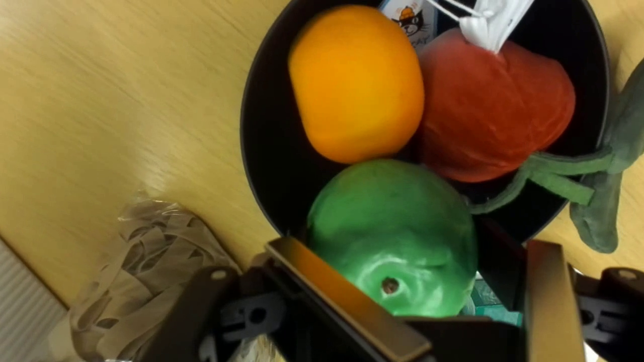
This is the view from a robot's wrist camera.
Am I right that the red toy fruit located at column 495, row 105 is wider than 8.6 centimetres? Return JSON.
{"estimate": false}
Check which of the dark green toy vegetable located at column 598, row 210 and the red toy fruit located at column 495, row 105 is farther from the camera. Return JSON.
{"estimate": "dark green toy vegetable"}
